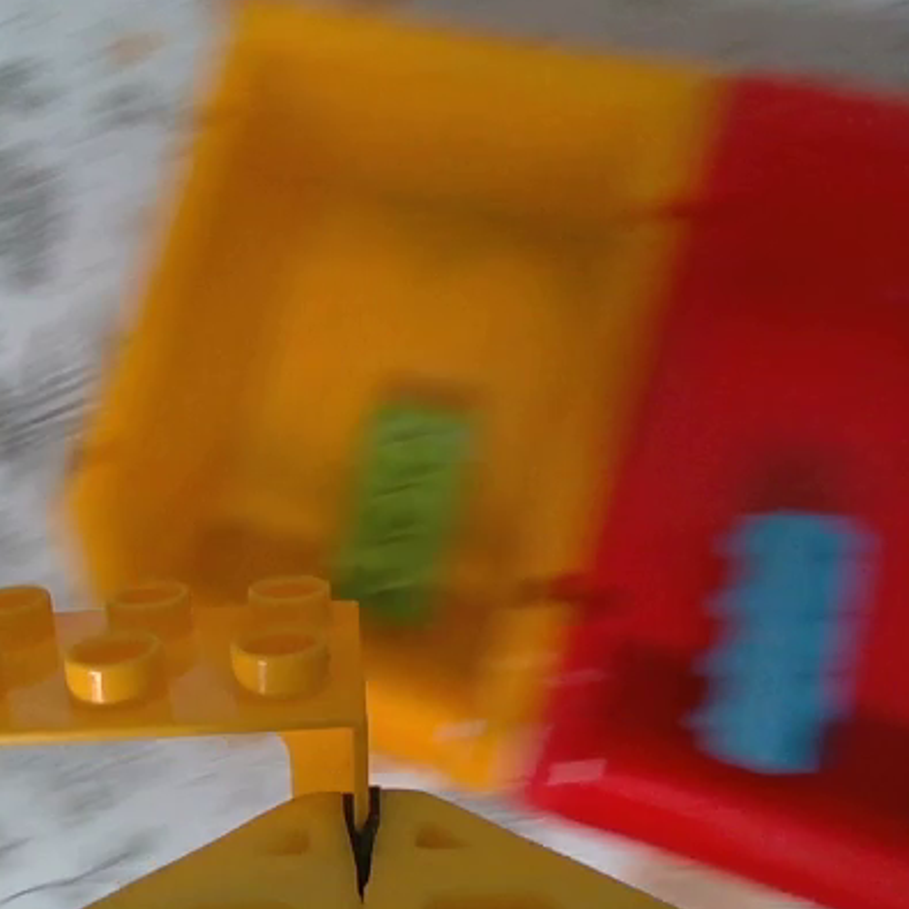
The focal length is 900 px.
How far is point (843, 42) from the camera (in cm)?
27.0
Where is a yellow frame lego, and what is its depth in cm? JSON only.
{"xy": [42, 684], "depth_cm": 9.1}
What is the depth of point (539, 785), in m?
0.218
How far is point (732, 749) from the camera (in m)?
0.224
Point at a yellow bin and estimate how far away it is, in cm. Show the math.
Position in the image: (410, 83)
Edge pixels: (144, 297), (618, 438)
Span in the image = sqrt((618 - 144)**2 + (438 - 297)**2) = 495 px
True span ~ 11.7 cm
Distance from the camera = focal length * true span / span in the image = 900 * 11.7 / 495 = 21.3 cm
